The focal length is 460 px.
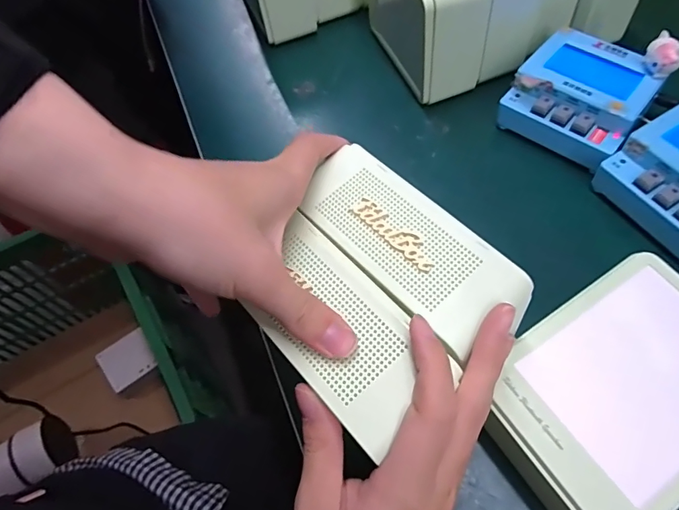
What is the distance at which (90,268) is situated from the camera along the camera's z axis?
37.73 inches

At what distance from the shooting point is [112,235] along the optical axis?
0.167m

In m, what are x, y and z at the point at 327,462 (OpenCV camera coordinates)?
(-0.005, 0.091, 0.202)

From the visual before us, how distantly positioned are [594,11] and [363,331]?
15.30 inches

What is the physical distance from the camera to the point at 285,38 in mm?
492

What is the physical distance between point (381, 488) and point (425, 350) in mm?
58

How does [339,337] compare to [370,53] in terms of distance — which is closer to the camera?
[339,337]

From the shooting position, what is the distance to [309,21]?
1.598ft

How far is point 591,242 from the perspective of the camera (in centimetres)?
33.9

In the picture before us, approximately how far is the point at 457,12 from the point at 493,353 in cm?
28.2

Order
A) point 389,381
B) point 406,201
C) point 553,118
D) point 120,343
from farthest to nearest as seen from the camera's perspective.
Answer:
point 120,343
point 553,118
point 406,201
point 389,381

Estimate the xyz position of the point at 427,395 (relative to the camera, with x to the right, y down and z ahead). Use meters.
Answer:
(0.036, 0.057, 0.182)

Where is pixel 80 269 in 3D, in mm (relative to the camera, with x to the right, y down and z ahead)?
(-493, 29, 942)

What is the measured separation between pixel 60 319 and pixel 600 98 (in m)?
1.037

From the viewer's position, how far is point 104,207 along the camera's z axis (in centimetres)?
16.2

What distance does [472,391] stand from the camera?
19.3 cm

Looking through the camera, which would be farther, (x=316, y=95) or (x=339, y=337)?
(x=316, y=95)

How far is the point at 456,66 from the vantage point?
395mm

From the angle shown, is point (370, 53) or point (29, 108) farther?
point (370, 53)

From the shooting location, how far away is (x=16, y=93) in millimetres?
146

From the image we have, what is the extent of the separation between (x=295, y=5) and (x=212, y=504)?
45.9 cm

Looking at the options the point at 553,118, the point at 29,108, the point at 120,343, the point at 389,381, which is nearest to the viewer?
the point at 29,108

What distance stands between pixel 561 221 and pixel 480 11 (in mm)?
182
